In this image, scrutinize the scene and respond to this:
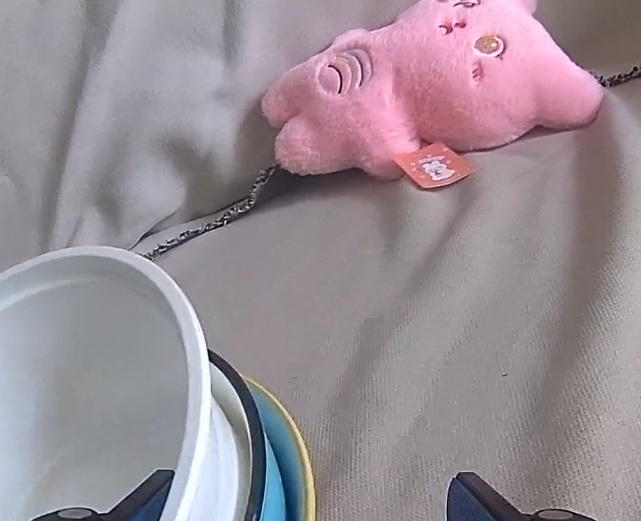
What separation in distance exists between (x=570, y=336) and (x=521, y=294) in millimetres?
42

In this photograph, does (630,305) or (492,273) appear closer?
(630,305)

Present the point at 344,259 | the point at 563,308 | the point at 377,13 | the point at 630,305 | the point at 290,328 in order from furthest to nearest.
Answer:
the point at 377,13 → the point at 344,259 → the point at 290,328 → the point at 563,308 → the point at 630,305

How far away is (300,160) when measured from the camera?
46.3 cm

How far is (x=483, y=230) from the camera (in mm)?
338

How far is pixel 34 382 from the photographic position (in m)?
0.179

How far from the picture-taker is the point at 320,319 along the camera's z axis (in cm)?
33.4

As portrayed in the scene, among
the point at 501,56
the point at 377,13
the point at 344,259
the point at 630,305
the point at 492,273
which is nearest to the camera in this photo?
the point at 630,305

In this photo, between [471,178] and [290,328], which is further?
[471,178]

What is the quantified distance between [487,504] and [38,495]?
145mm

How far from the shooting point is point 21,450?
0.177 meters

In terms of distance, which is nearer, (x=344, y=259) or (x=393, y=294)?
(x=393, y=294)

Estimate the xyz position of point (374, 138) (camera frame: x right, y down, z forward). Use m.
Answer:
(0.038, -0.086, 0.439)

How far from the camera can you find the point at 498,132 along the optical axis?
0.423 meters

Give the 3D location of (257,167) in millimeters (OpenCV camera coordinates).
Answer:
(-52, -78, 525)

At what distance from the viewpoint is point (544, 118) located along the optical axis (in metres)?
0.419

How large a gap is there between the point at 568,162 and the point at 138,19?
34.8 cm

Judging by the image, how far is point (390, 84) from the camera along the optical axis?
43.4 cm

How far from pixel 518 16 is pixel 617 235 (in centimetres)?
21.7

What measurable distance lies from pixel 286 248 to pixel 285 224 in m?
0.040

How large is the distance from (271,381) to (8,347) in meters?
0.153

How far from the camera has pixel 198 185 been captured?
53.2 centimetres

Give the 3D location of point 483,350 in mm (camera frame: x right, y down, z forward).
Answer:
(71, 38, 267)
